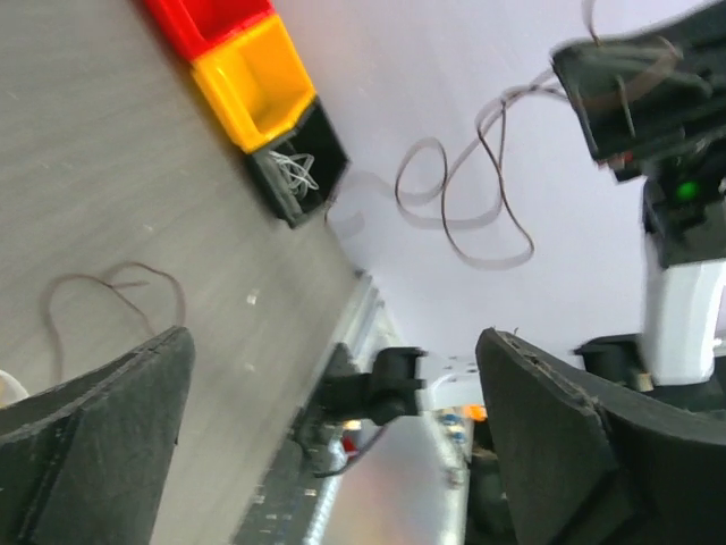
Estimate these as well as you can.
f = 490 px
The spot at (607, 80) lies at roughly 26.1 centimetres from the camera.
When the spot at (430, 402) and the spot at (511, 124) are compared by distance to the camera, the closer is the spot at (430, 402).
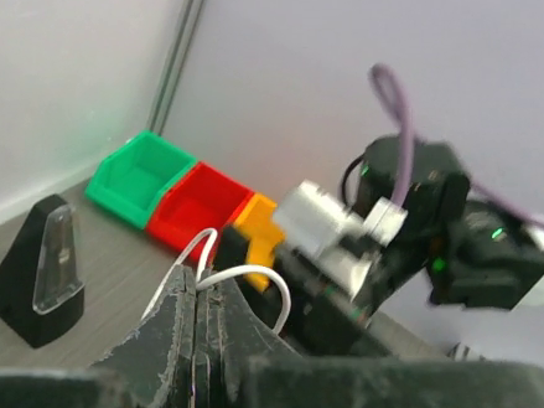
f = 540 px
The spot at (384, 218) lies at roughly 33.6 centimetres from the camera.
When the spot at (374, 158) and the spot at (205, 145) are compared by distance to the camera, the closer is the spot at (374, 158).
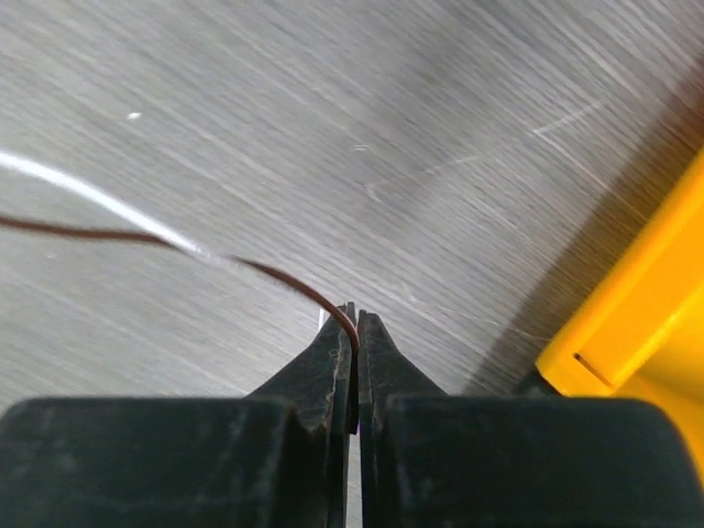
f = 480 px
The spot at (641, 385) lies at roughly 20.6 centimetres from the camera.
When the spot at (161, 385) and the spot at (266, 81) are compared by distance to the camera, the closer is the spot at (266, 81).
